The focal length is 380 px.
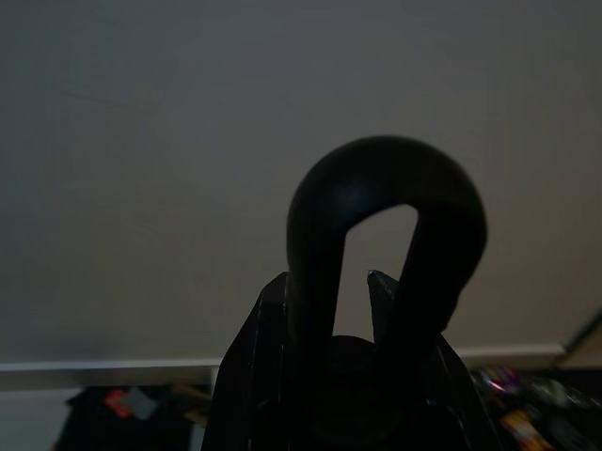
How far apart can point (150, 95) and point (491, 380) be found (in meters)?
0.855

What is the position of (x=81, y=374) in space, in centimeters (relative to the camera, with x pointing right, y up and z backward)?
(-44.2, -29.5, -75.2)

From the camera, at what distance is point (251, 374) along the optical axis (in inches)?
2.60

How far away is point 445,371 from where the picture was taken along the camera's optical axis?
68 mm

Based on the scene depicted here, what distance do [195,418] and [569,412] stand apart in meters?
0.789

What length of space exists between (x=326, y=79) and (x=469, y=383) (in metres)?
0.423

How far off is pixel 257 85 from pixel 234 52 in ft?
0.139

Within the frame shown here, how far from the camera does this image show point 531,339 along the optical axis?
842mm

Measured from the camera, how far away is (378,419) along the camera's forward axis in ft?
0.220

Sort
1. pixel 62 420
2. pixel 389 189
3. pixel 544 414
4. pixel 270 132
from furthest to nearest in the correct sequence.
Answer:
pixel 544 414 > pixel 62 420 > pixel 270 132 > pixel 389 189

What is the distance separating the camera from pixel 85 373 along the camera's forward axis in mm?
751

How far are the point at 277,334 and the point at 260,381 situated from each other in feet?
0.035

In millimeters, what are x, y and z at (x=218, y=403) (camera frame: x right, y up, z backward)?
(-15, -30, -65)

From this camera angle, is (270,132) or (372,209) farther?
(270,132)

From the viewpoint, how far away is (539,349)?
0.859 m

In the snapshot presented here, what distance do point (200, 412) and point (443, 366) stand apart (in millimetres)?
804

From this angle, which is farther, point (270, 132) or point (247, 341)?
point (270, 132)

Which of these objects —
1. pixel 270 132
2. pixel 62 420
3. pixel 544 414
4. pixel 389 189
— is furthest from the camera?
pixel 544 414

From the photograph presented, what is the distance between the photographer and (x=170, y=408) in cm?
76.1

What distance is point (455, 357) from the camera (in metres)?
0.072

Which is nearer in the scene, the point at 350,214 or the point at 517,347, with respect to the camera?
the point at 350,214

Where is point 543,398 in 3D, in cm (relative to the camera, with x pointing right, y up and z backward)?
(51.9, -37.7, -82.6)

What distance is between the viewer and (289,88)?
444 millimetres
